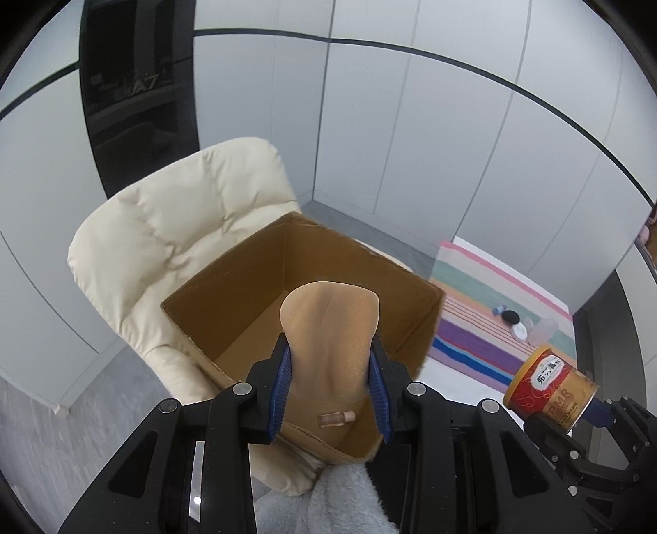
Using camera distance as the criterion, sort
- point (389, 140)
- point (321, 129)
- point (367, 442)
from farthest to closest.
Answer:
point (321, 129) → point (389, 140) → point (367, 442)

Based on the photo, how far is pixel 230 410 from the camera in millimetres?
65

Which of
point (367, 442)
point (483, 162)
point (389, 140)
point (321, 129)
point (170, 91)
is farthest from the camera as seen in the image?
point (321, 129)

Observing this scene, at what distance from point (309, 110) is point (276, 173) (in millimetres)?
835

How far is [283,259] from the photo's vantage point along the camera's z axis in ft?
1.635

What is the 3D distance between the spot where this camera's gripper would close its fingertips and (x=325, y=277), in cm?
35.2

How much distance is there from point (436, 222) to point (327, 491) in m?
1.250

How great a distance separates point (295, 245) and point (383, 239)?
1.019 m

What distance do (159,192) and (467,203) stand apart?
3.939 feet

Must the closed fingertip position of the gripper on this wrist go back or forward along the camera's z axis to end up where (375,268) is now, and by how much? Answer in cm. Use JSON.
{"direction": "forward", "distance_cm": 26.8}

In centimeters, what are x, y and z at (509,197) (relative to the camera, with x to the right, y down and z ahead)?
(82.7, -36.2, 88.2)

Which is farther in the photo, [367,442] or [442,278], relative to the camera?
[442,278]

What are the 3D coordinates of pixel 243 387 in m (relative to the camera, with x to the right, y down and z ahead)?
(-0.028, 0.036, 0.076)

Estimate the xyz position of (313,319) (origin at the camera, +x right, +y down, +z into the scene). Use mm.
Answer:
(-6, 19, 116)

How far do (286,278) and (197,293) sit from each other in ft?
0.814

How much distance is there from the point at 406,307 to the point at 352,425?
0.231 m

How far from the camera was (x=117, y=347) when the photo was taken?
75.5 centimetres

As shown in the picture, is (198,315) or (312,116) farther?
(312,116)

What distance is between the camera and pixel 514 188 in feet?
2.755

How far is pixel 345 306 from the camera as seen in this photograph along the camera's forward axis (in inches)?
4.71

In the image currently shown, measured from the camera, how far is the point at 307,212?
150.3 cm

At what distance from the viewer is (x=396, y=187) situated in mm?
1220

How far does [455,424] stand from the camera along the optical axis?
0.061m

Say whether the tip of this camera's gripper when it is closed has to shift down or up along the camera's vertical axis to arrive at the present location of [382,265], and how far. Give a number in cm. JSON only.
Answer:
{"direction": "up", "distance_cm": 5.5}

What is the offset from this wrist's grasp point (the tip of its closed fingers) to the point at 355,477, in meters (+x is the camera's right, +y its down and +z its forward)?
(0.036, 0.210, 0.107)

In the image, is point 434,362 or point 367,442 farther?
point 434,362

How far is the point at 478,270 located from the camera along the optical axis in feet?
2.141
